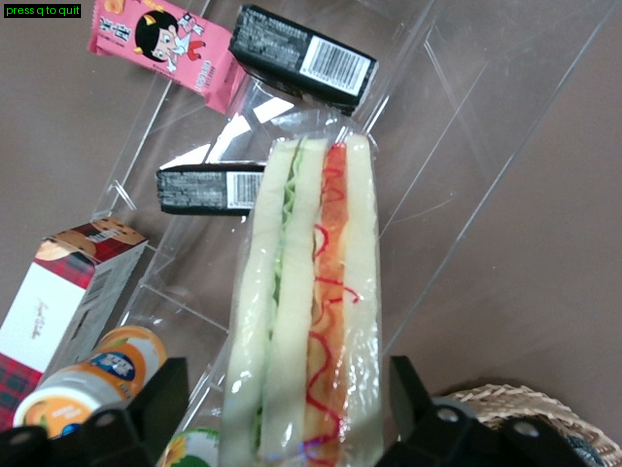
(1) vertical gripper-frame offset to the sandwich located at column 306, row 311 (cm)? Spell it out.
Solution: up: three centimetres
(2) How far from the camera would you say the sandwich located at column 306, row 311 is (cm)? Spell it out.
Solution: thirteen centimetres
